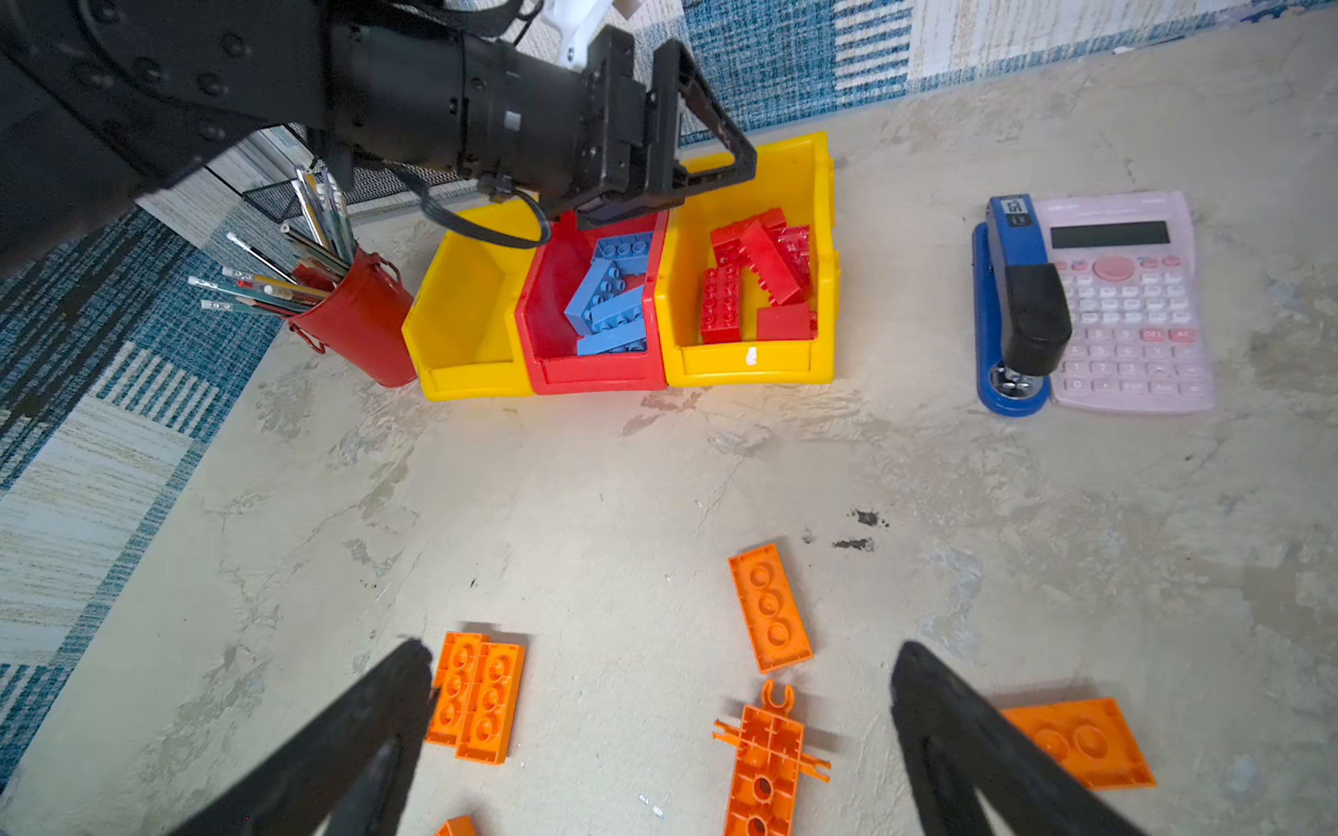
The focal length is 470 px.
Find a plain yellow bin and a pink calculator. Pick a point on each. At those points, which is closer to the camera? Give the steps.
Plain yellow bin: pixel (791, 184), depth ≈ 38.7 cm
Pink calculator: pixel (1136, 364), depth ≈ 27.9 cm
Compare the depths: 27.9 < 38.7
Answer: pink calculator
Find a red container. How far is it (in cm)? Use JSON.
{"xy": [564, 373], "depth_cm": 38.7}
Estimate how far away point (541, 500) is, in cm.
38.5
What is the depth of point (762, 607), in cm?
28.7
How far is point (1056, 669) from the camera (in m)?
0.238
